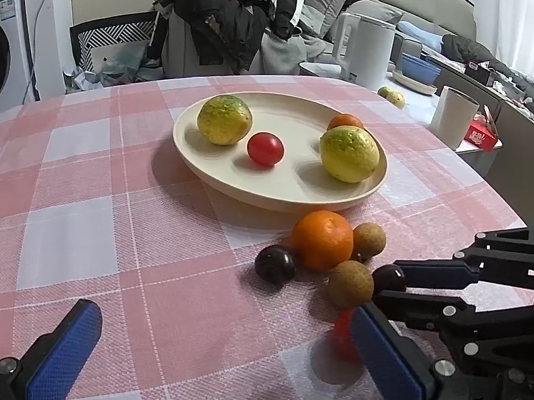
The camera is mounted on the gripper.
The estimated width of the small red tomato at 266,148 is 3.3 cm.
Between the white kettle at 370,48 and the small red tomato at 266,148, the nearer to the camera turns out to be the small red tomato.
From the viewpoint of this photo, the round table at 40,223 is 21.2 cm away.
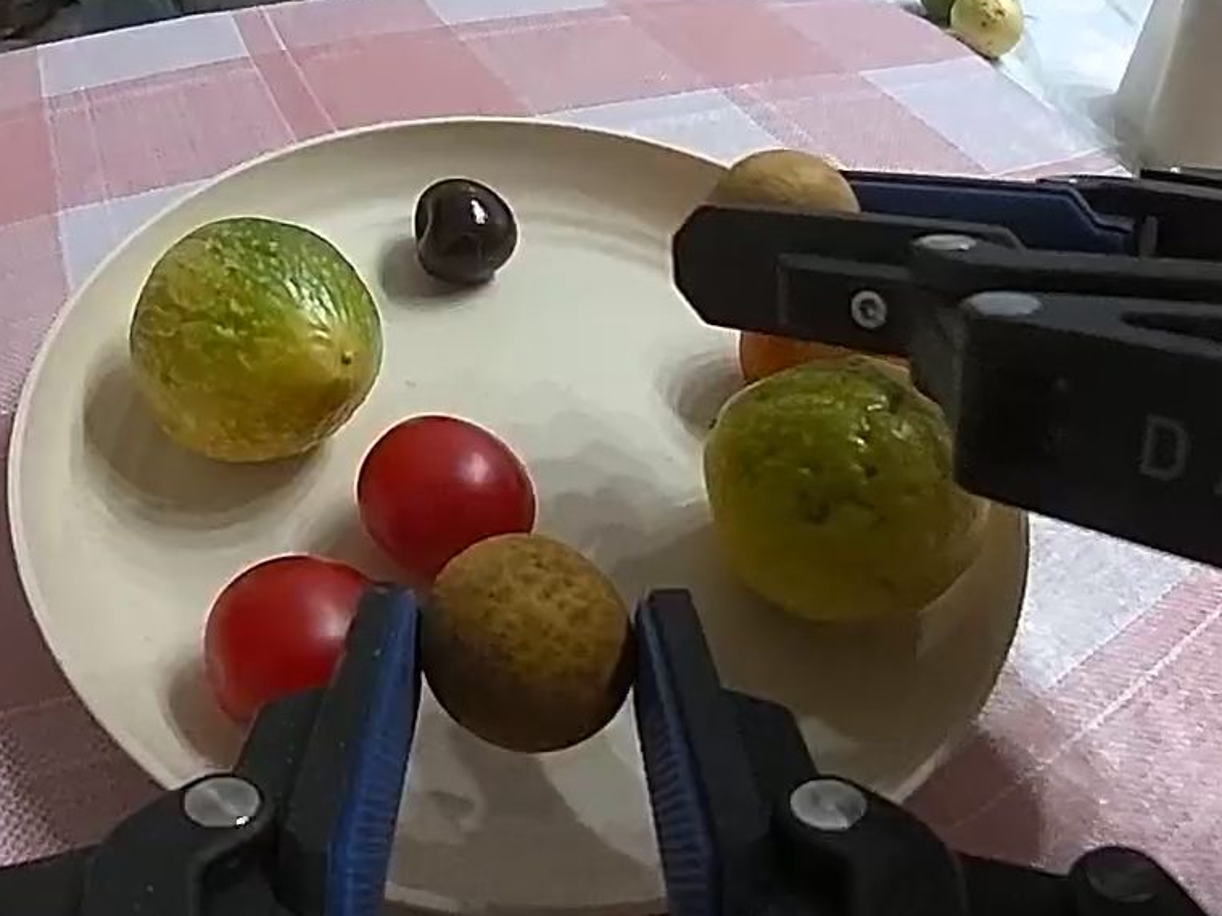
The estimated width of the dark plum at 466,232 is 2.6 cm.
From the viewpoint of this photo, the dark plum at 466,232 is 23.7 cm away.
